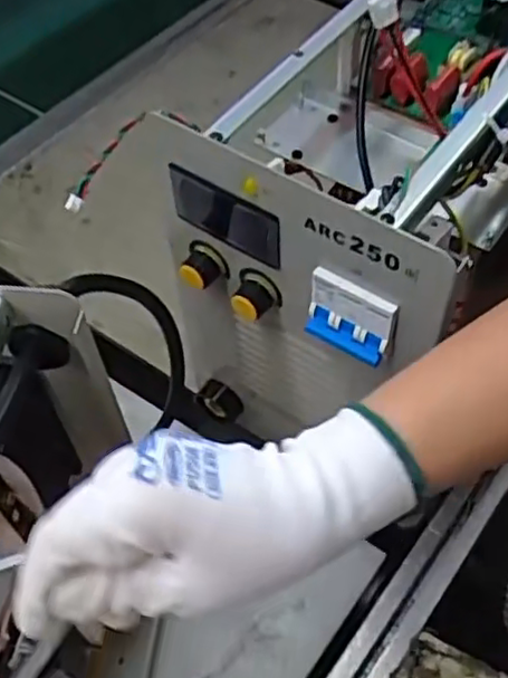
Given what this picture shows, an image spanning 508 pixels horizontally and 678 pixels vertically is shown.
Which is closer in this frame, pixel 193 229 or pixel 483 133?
pixel 483 133

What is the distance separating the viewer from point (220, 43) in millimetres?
1071

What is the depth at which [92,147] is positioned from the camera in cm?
95.3

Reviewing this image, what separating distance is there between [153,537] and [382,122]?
1.158 feet

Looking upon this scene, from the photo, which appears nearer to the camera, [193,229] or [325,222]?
[325,222]

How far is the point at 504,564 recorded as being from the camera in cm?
90.8

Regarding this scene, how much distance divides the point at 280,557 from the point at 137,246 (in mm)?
620

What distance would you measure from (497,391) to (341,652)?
12.69 inches

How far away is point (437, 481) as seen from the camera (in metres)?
0.309

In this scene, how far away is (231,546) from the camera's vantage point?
27.8 cm

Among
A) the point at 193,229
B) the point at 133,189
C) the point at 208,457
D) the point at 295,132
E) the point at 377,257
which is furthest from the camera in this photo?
the point at 133,189

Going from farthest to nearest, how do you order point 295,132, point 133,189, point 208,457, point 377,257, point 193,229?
point 133,189 > point 295,132 > point 193,229 > point 377,257 > point 208,457

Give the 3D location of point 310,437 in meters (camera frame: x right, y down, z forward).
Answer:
(0.025, 0.044, 0.326)

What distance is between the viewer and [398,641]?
546 millimetres

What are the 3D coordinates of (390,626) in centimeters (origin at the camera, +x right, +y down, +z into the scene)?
(10.4, 22.0, 55.1)

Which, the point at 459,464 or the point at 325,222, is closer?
the point at 459,464

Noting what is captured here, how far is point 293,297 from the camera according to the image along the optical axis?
458 mm

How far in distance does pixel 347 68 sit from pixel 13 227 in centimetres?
46.4

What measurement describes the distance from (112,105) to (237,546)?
31.37 inches

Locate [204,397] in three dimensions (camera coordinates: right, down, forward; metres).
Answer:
(-0.040, 0.049, 0.620)

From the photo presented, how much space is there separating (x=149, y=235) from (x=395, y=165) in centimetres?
38.0

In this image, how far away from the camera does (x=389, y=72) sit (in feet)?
1.641

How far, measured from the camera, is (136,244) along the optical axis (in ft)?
2.814
